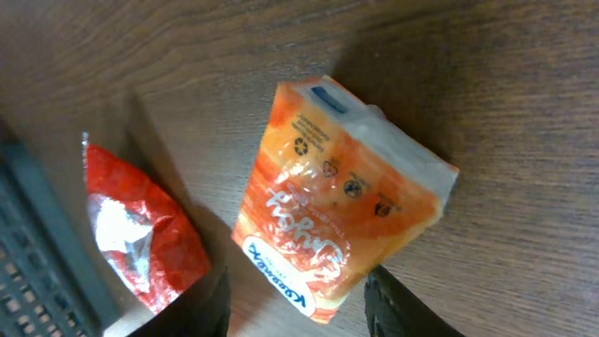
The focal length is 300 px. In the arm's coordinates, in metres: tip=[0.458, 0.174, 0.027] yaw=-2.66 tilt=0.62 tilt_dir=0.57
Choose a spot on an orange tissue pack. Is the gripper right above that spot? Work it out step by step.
Orange tissue pack: pixel (348, 191)
Where the gripper would land: (296, 278)
Error right in the picture: about 0.013 m
Error up in the picture: about 0.035 m
Picture right, in the arm's axes = (cos(yaw), sin(yaw)) = (cos(-2.66), sin(-2.66)) = (-0.886, -0.463)
Picture up, in the arm's axes = (-sin(yaw), cos(yaw)) = (0.463, -0.886)
Move = error right * picture right + error up * picture up = 0.013 * (-0.886, -0.463) + 0.035 * (0.463, -0.886) = (0.005, -0.037) m
Target = tip + move = (0.458, 0.174) + (0.005, -0.037) = (0.463, 0.137) m
Length of the move = sqrt(0.005^2 + (-0.037)^2) = 0.037 m
Lined up (within 0.02 m)? 0.037 >= 0.02, so no
